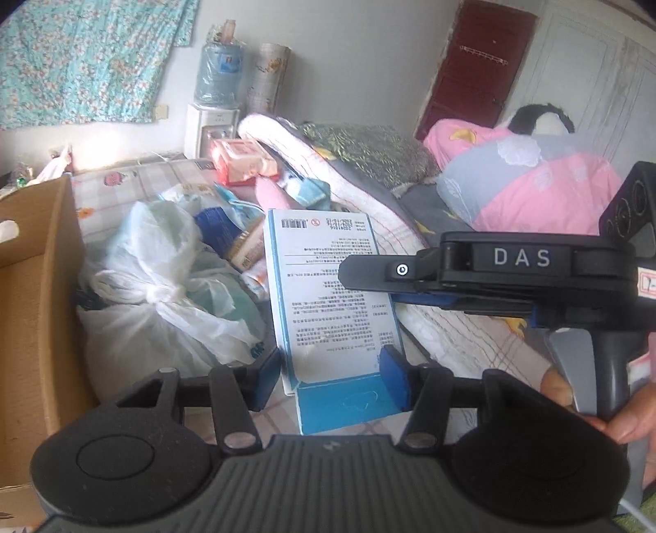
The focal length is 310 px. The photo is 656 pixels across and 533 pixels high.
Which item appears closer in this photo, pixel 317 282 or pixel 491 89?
pixel 317 282

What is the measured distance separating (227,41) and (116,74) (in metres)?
0.67

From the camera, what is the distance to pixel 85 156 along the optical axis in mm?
1309

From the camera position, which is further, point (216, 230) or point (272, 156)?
point (272, 156)

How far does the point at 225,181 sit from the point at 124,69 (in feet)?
4.96

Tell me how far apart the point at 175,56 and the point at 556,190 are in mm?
1951

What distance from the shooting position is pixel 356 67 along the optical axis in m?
1.99

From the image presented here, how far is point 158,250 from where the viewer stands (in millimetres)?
239

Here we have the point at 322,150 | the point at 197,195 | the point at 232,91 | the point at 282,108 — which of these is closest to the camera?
the point at 197,195

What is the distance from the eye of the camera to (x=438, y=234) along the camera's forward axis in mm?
569

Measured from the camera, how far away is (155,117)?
1463 millimetres

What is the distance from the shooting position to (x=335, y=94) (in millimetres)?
2075

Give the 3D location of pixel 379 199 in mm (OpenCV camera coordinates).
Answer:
(79, -137, 504)

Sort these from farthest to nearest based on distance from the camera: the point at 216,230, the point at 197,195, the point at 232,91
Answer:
the point at 232,91
the point at 197,195
the point at 216,230

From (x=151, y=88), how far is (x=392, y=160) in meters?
1.60

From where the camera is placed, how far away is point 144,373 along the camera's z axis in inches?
7.91

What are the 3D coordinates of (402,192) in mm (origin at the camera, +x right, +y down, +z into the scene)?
(158, -198, 655)

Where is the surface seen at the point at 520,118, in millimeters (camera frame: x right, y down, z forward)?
(998, -861, 1235)

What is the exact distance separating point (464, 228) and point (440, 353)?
365mm

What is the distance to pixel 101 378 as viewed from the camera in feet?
0.60

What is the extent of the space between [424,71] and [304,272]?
10.195ft

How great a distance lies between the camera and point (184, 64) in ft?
4.38

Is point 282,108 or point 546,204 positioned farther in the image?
point 282,108
